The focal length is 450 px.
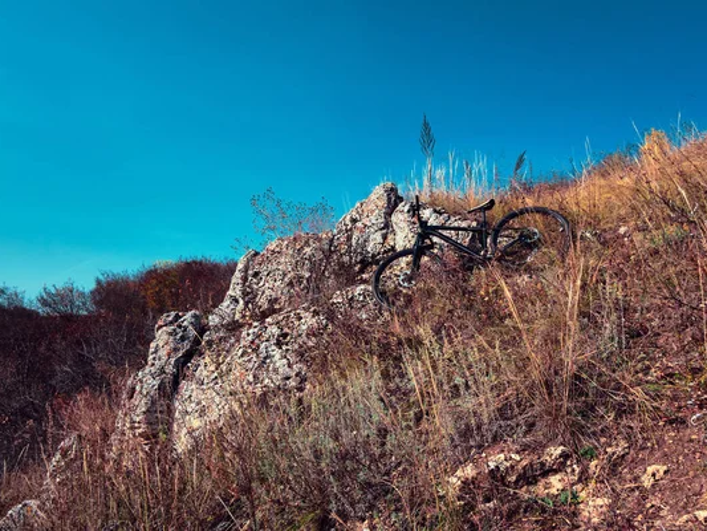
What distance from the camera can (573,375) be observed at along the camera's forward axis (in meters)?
2.40

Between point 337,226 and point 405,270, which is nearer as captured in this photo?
point 405,270

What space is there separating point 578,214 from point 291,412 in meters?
4.69

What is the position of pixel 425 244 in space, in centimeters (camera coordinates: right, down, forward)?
(93, -26, 574)

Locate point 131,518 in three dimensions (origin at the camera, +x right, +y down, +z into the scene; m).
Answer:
(-1.18, 1.34, 2.40)

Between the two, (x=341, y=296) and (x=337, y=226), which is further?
(x=337, y=226)

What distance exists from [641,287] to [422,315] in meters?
1.92

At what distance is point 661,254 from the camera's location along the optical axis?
332 centimetres

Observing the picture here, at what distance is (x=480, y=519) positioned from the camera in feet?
6.27

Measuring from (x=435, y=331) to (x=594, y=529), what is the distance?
249 cm

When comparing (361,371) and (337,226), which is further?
(337,226)

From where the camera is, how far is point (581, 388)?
2.36m

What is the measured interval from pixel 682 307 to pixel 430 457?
1709mm

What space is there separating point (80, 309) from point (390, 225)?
36.7ft

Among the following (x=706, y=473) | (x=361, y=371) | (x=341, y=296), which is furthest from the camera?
(x=341, y=296)

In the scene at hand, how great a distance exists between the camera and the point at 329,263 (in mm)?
6927

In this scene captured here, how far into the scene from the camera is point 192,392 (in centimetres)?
523

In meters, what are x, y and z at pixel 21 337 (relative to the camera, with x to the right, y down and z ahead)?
(-8.56, 1.87, 11.71)

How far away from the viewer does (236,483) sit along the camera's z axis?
256 centimetres

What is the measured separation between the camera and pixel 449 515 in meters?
1.89

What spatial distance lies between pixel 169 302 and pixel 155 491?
11.1m

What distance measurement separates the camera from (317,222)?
26.6 feet

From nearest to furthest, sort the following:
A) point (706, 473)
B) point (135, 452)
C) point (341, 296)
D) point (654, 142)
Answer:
1. point (706, 473)
2. point (135, 452)
3. point (341, 296)
4. point (654, 142)
